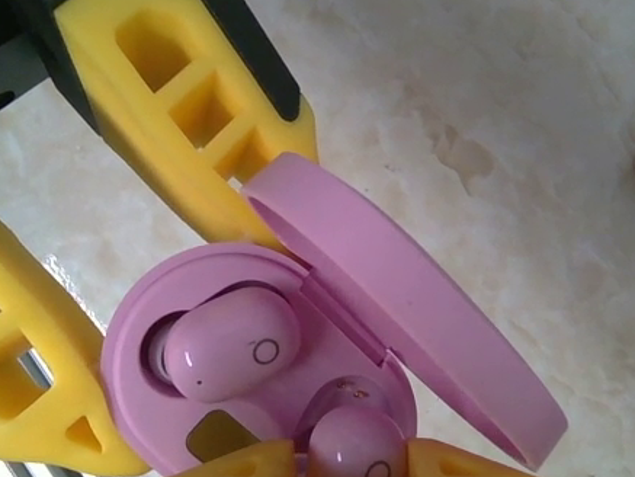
<question>Can you estimate how long the small rounded pink earbud seen at (225, 346) is?</question>
<answer>~0.022 m</answer>
<question>need width of the small rounded pink earbud seen at (225, 346)</question>
<answer>~0.015 m</answer>
